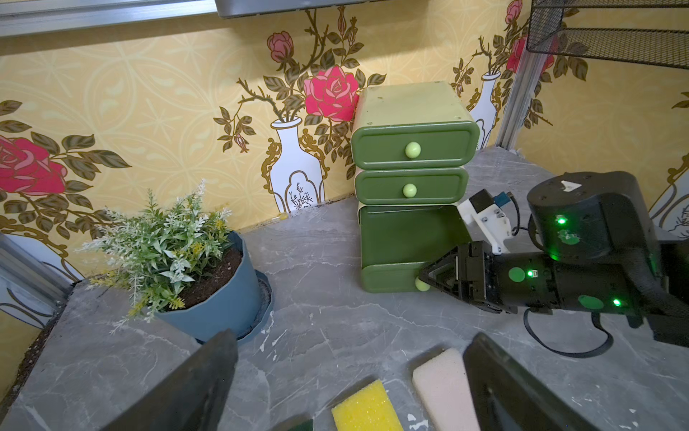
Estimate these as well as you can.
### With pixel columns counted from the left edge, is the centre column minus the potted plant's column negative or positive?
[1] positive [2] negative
[1] positive

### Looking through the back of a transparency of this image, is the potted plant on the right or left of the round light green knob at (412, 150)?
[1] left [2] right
[2] right

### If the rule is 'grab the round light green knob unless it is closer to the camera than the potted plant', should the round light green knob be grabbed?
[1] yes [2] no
[1] yes

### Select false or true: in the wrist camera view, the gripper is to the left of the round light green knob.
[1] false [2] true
[2] true

